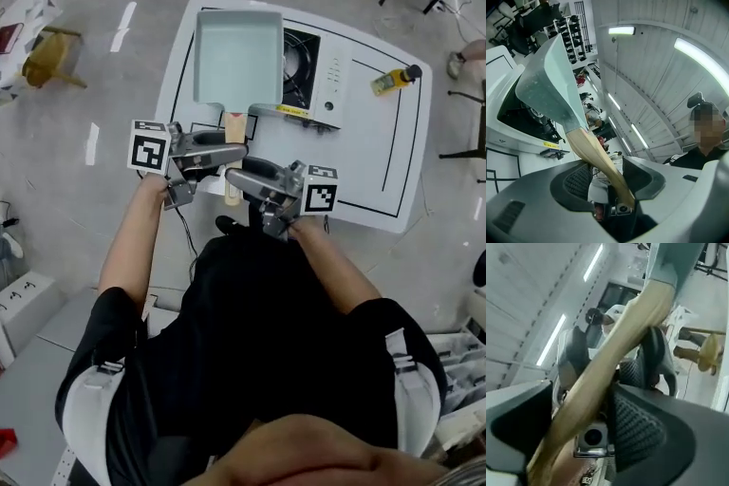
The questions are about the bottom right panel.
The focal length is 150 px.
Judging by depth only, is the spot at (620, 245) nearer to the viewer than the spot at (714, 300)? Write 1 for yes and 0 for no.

0

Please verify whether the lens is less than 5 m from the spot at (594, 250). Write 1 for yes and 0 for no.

1

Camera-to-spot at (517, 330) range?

2.46 m

